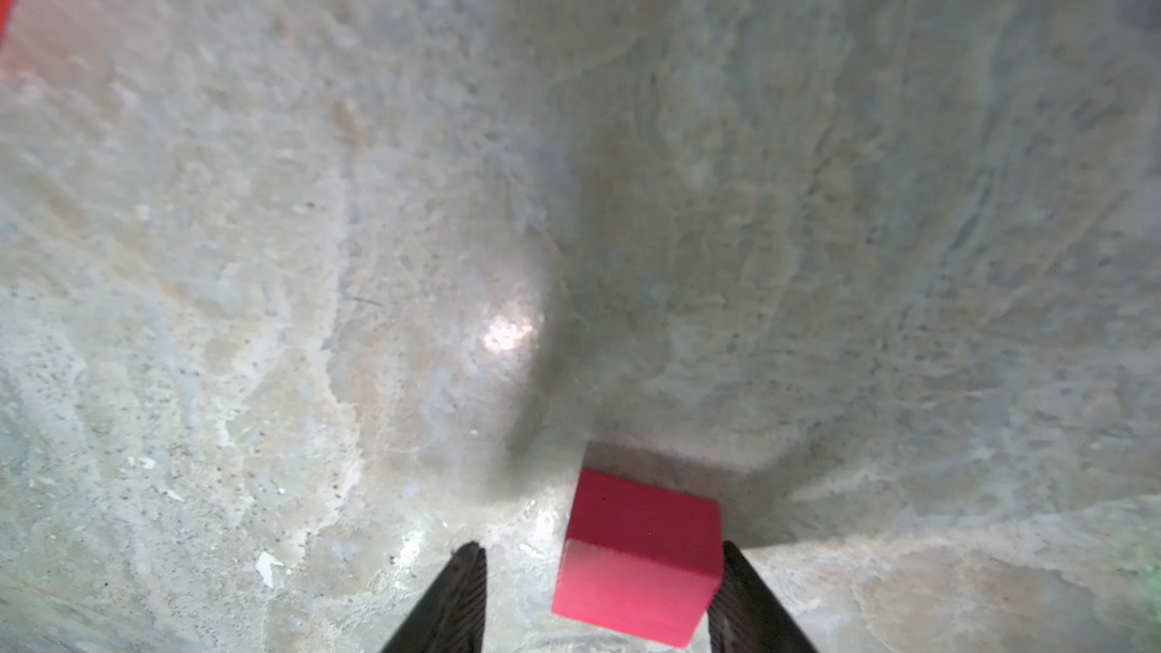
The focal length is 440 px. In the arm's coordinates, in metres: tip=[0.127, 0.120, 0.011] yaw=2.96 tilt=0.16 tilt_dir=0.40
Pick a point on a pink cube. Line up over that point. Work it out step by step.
Pink cube: at (636, 565)
Going straight down, the gripper lands at: (597, 564)
Gap right in the image: about 0.007 m
Gap up in the image: about 0.009 m
Image right, in the arm's axes = (cos(yaw), sin(yaw)) = (cos(2.96), sin(2.96)) = (-0.984, 0.181)
Image up, in the arm's axes = (-sin(yaw), cos(yaw)) = (-0.181, -0.984)
Move = gap right * image right + gap up * image up = 0.007 * (-0.984, 0.181) + 0.009 * (-0.181, -0.984) = (-0.009, -0.008) m
Target = tip + move = (0.127, 0.120) + (-0.009, -0.008) = (0.118, 0.112) m
Distance to move = sqrt((-0.009)^2 + (-0.008)^2) = 0.012 m
Lined up before moving (within 0.02 m)? 0.012 < 0.02, so yes
